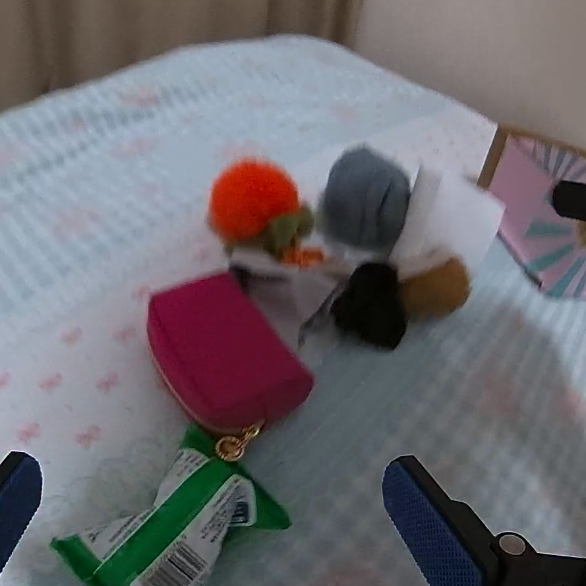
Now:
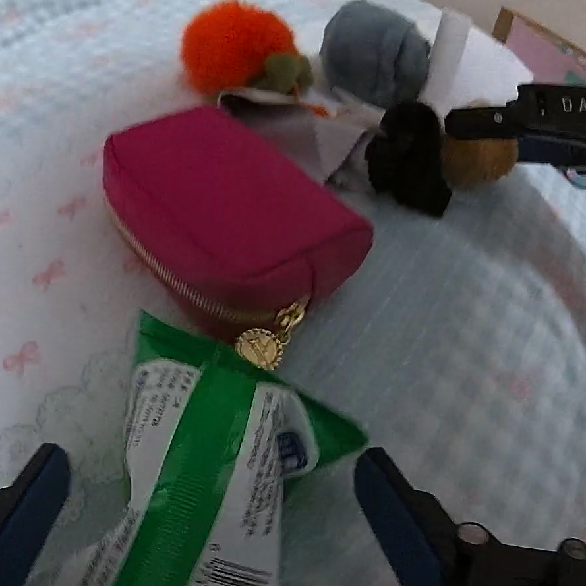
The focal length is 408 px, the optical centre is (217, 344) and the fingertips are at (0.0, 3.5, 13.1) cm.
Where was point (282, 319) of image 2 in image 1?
[244, 433]
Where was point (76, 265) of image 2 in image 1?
[126, 379]
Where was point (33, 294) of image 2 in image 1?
[97, 395]
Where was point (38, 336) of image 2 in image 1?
[100, 423]
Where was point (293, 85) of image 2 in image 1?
[293, 235]
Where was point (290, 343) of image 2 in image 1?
[249, 447]
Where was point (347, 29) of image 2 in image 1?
[343, 180]
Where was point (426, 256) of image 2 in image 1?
[371, 382]
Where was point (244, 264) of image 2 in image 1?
[217, 402]
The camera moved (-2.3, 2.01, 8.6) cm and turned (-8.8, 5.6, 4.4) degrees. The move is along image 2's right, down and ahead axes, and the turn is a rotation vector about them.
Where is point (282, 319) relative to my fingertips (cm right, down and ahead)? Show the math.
Match in image 1: (244, 433)
Lens distortion: small
Without the rotation = (244, 433) rotated by (8.8, -5.6, -4.4) degrees = (208, 368)
Disparity in x = 208 − 282 = -74 px
Pixels from centre = 208 − 217 = -9 px
Depth = (focal length × move right − pixels from centre × move ahead) / disparity = (408 × (-2.3) − (-9) × 8.6) / (-74) = (-938.4 − (-77.4)) / (-74) = -861 / (-74) = 11.6 cm
Right of the camera = (x − centre x) × depth / focal length = (282 − 217) × 11.6 / 408 = 1.8 cm
Down from the camera = (y − centre y) × depth / focal length = (319 − 344) × 11.6 / 408 = -0.7 cm
Offset = (right, down, depth) − fingertips = (1.8, -0.7, 11.6) − (0.0, 3.5, 13.1) = (1.8, -4.2, -1.5) cm
Between the fingers? no
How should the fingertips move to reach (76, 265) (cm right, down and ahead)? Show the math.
Match in image 1: (126, 379)
Lens distortion: too large to triangulate
Depth ≈ 15.2 cm
Right of the camera ≈ -5.6 cm
Down from the camera ≈ -3.1 cm
Offset = (right, down, depth) − fingertips = (-5.6, -3.1, 15.2) − (0.0, 3.5, 13.1) = (-5.6, -6.6, 2.1) cm
Between the fingers? no
